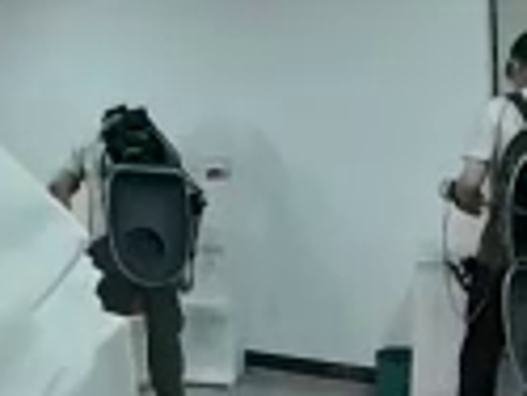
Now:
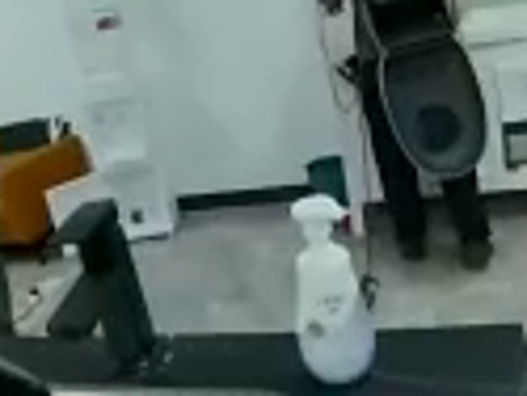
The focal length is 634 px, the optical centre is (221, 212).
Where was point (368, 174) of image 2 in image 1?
[444, 375]
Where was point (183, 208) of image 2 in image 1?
[248, 363]
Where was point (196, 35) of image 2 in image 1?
[300, 202]
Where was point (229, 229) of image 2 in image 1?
out of view
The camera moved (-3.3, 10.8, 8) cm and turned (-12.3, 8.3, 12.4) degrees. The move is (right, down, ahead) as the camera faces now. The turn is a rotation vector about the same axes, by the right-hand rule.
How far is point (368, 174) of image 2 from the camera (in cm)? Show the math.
In image 1: (444, 375)
Lens distortion: too large to triangulate
Depth ≈ 259.6 cm
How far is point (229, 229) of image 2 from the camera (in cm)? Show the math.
In image 1: out of view, so can't triangulate
Depth ≈ 311.2 cm
